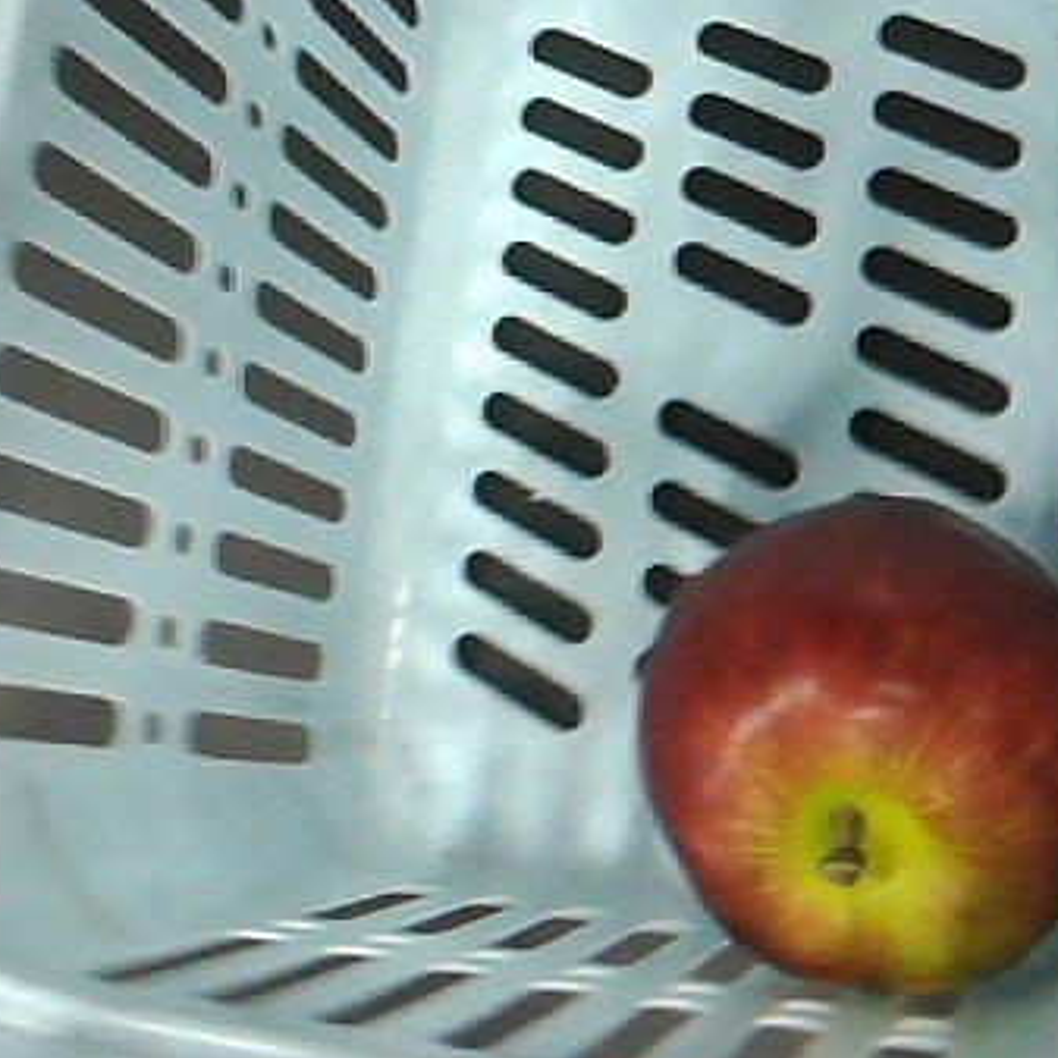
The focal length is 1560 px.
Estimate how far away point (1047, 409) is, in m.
0.32
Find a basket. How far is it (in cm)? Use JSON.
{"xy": [444, 158], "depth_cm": 36.5}
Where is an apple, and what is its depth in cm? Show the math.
Position in the image: (883, 707)
Edges: (842, 980), (910, 501)
Apparent size = √((910 - 842)² + (980 - 501)²) = 484 px
True size ≈ 8.3 cm
Distance = focal length × true size / apparent size = 1560 × 8.3 / 484 = 26.8 cm
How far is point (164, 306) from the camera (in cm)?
28.6
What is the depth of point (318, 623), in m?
0.33
